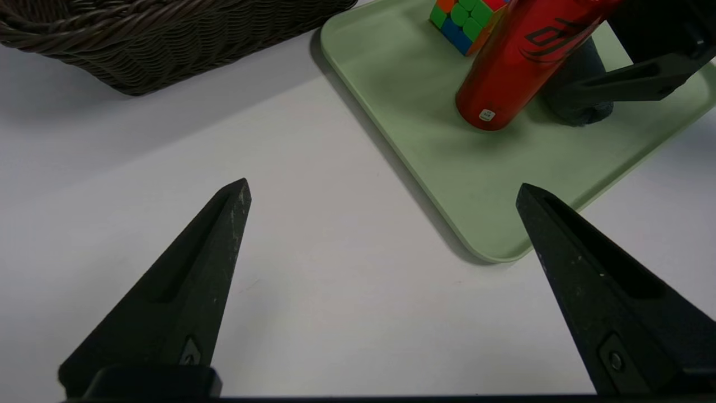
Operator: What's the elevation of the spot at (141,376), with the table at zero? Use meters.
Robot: roughly 0.196 meters
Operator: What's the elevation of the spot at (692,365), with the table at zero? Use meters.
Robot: roughly 0.205 meters
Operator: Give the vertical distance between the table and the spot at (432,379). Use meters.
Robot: roughly 0.000 meters
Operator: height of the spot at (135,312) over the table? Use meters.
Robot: roughly 0.185 meters
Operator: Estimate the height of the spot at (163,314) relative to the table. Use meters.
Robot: roughly 0.186 meters
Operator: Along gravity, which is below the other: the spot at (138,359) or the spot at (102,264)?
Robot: the spot at (102,264)
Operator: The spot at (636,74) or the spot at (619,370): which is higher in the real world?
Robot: the spot at (619,370)
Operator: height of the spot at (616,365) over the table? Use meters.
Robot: roughly 0.188 meters
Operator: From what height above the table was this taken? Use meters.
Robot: roughly 0.264 meters
